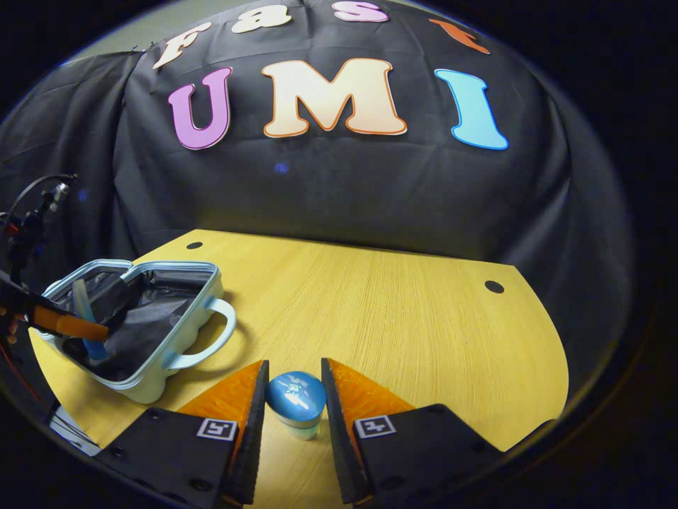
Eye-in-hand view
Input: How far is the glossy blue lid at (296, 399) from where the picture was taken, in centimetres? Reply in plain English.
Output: The estimated depth of the glossy blue lid at (296, 399) from the camera is 9 cm.
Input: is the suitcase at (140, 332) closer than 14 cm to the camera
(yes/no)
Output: no
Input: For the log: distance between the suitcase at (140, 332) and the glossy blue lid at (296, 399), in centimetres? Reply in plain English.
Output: The suitcase at (140, 332) and the glossy blue lid at (296, 399) sit about 36 cm from each other.
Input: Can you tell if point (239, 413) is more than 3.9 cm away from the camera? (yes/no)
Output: yes
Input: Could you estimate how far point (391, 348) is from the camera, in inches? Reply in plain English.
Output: Point (391, 348) is at a depth of 13 in.
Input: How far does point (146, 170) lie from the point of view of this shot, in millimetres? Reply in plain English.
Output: The distance between the lens and point (146, 170) is 631 mm.
